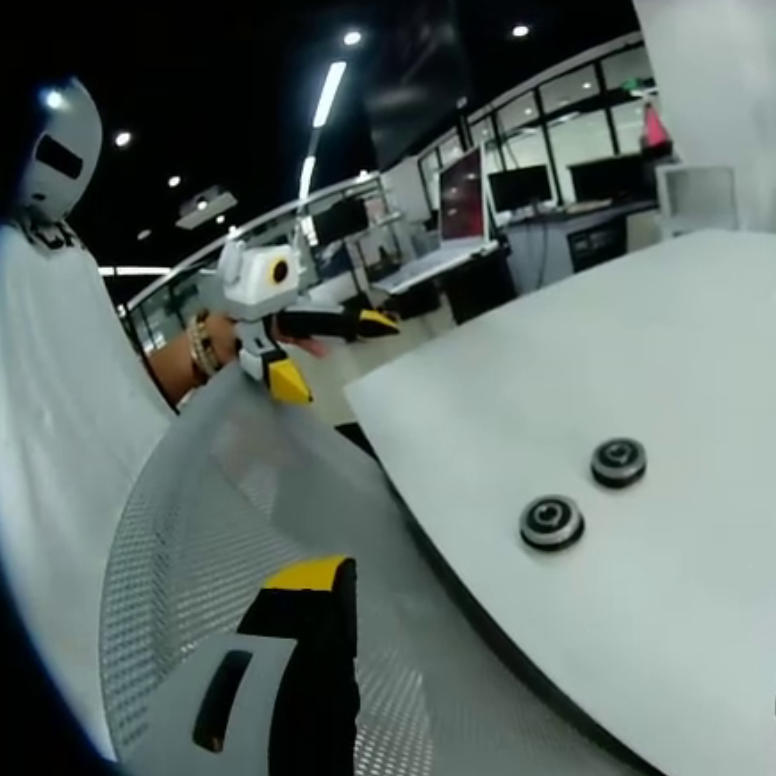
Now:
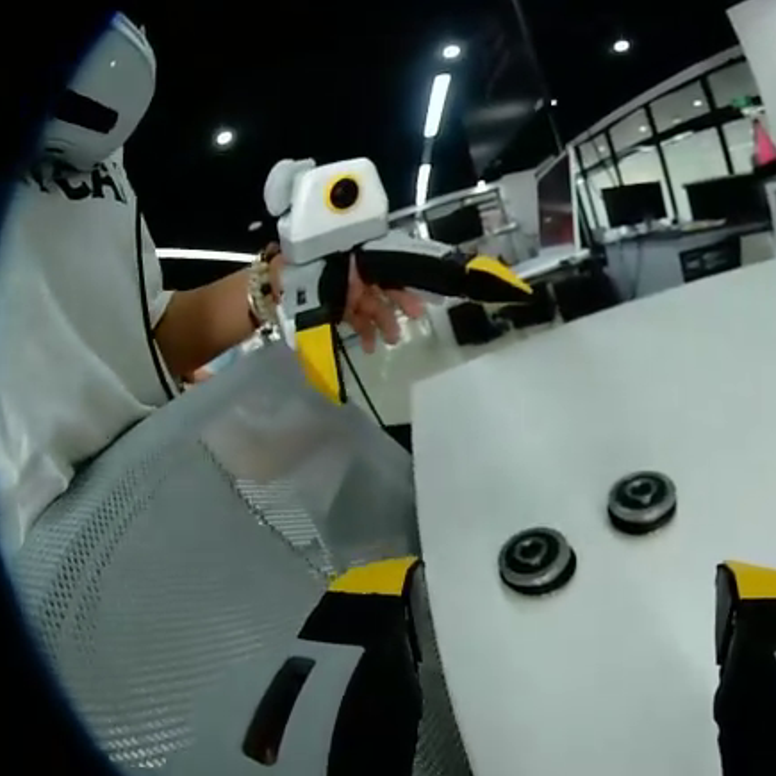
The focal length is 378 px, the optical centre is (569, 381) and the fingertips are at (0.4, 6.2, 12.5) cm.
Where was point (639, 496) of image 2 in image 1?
[618, 458]
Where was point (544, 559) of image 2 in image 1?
[561, 520]
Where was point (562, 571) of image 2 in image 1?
[577, 528]
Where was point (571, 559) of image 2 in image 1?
[580, 517]
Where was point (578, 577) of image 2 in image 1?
[588, 531]
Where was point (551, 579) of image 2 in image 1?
[569, 536]
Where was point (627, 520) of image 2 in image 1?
[610, 477]
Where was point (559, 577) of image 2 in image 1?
[574, 533]
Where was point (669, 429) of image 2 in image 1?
[619, 402]
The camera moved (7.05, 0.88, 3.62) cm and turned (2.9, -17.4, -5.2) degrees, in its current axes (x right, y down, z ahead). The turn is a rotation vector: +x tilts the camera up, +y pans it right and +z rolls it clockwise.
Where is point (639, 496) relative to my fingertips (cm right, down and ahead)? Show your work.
In image 1: (618, 458)
Lens distortion: small
With the camera's turn undone = (618, 458) rotated by (-2.9, 17.4, 5.2) degrees = (736, 496)
Shift in x = 736 - 639 = 97 px
Pixels from centre = 736 - 569 = 167 px
Depth = (focal length * move right - pixels from centre * move ahead) / shift = (378 * 7.05 - 167 * 3.62) / 97 = (2664.9 - 604.54) / 97 = 2060.36 / 97 = 21.2 cm
Right of the camera ~ 4.1 cm
Down from the camera ~ 6.8 cm
Offset = (right, down, depth) - fingertips = (4.1, 6.8, 21.2) - (0.4, 6.2, 12.5) = (3.7, 0.6, 8.7) cm
Between the fingers? no
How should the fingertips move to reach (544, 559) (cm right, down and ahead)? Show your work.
In image 1: (561, 520)
Lens distortion: small
With the camera's turn undone = (561, 520) rotated by (-2.9, 17.4, 5.2) degrees = (665, 552)
Shift in x = 665 - 544 = 121 px
Pixels from centre = 665 - 569 = 96 px
Depth = (focal length * move right - pixels from centre * move ahead) / shift = (378 * 7.05 - 96 * 3.62) / 121 = (2664.9 - 347.52) / 121 = 2317.38 / 121 = 19.2 cm
Right of the camera ~ -1.4 cm
Down from the camera ~ 9.9 cm
Offset = (right, down, depth) - fingertips = (-1.4, 9.9, 19.2) - (0.4, 6.2, 12.5) = (-1.8, 3.7, 6.7) cm
Between the fingers? no
